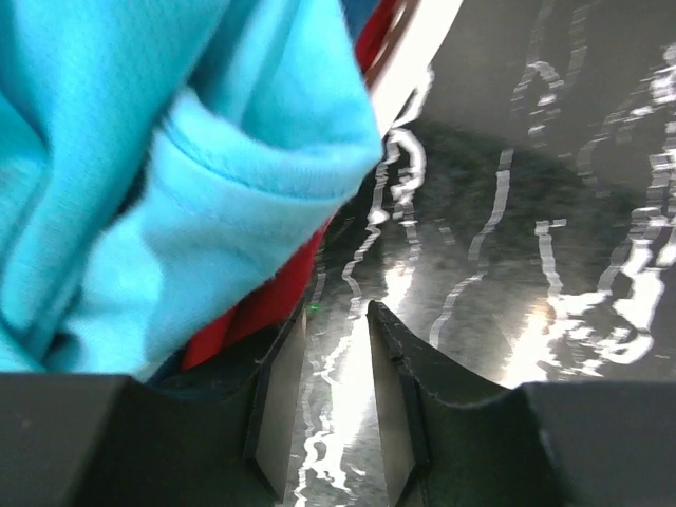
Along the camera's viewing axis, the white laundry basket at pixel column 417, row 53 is ten centimetres out.
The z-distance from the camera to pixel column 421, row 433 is five centimetres.
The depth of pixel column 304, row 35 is seven centimetres.
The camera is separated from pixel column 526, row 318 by twenty-one centimetres.
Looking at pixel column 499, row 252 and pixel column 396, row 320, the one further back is pixel column 499, row 252.
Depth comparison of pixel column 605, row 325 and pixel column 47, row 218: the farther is pixel column 605, row 325.
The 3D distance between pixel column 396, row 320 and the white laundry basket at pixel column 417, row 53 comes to seven centimetres.
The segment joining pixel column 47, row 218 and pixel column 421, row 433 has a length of seven centimetres.
